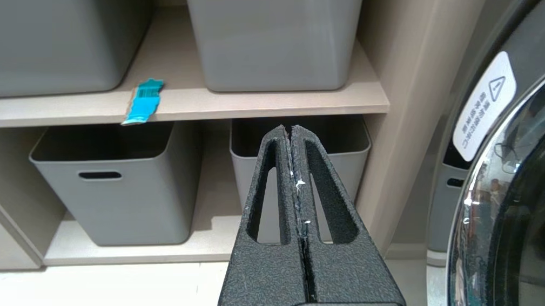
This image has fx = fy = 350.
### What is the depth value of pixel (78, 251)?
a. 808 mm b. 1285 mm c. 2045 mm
a

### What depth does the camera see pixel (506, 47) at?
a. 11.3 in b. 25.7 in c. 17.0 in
a

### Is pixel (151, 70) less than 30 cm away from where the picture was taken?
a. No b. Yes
a

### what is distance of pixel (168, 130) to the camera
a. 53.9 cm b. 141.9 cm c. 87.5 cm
c

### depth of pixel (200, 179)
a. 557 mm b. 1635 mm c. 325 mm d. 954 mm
d

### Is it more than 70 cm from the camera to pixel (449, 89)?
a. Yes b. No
b

